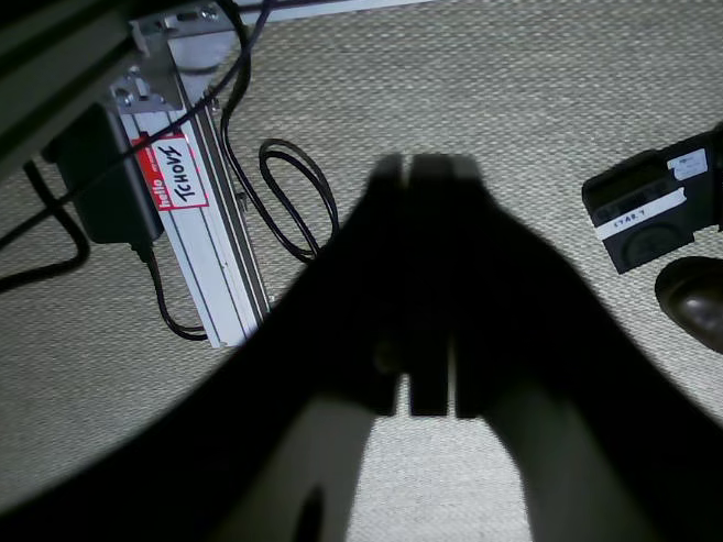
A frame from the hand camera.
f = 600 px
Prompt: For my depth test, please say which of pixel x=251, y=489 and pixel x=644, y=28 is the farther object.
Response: pixel x=644, y=28

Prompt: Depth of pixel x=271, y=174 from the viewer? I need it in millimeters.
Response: 639 millimetres

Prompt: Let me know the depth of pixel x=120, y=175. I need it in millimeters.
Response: 600 millimetres

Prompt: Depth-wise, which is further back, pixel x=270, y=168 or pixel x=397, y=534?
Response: pixel x=397, y=534

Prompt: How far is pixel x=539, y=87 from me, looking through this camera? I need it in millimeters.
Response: 573 millimetres

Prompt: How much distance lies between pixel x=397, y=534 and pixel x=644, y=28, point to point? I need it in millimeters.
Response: 850 millimetres

